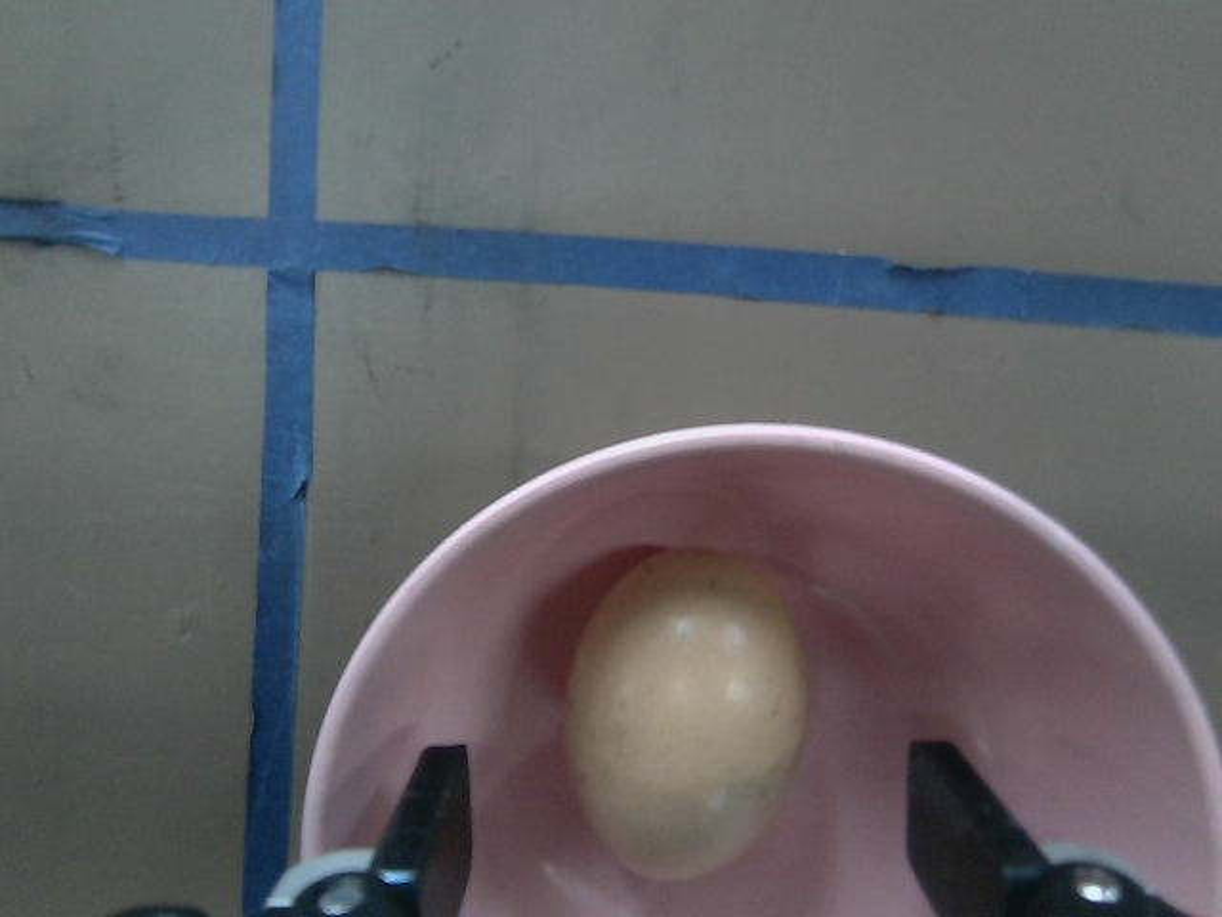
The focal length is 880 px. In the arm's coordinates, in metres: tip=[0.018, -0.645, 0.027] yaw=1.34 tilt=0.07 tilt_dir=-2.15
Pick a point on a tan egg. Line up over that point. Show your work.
Tan egg: pixel (684, 726)
Spot straight below the gripper: (684, 778)
Offset right in the image ≈ 0.001 m
Offset up in the image ≈ 0.015 m
Image right, in the arm's axes = (cos(yaw), sin(yaw)) = (cos(1.34), sin(1.34)) = (0.229, 0.973)
Image up, in the arm's axes = (-sin(yaw), cos(yaw)) = (-0.973, 0.229)
Move = offset right · image right + offset up · image up = 0.001 · (0.229, 0.973) + 0.015 · (-0.973, 0.229) = (-0.014, 0.004) m
New position = tip + move = (0.018, -0.645) + (-0.014, 0.004) = (0.004, -0.641) m
Distance to move = √((-0.014)² + 0.004²) = 0.015 m
Lined up before the move (within 0.02 m)? 0.015 < 0.02, so yes
